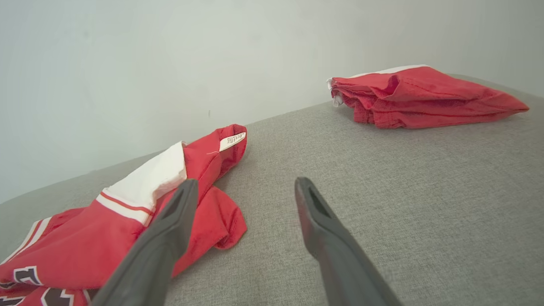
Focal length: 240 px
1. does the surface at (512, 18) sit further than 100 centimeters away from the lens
No.
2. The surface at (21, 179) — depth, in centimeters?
63.5 centimeters.
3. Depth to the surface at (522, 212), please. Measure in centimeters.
17.0 centimeters.
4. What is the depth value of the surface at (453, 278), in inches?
5.7 inches.
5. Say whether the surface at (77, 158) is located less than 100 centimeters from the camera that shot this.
Yes.
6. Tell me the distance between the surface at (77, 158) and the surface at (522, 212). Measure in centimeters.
84.7 centimeters.
